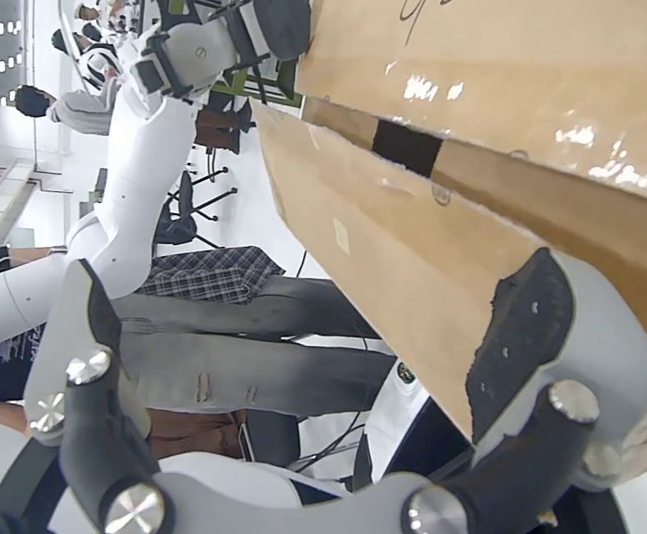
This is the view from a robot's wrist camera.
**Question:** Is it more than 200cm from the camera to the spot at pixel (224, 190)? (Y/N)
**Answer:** Y

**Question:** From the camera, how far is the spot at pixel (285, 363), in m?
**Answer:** Roughly 0.935m.

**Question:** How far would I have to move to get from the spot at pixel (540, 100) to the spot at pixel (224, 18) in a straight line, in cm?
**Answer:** Around 27.5cm.

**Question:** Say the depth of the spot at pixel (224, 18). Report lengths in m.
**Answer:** That's 0.308m.

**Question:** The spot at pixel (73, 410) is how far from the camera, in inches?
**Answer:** It's about 2.9in away.

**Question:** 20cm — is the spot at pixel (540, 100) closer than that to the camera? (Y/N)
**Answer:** Y

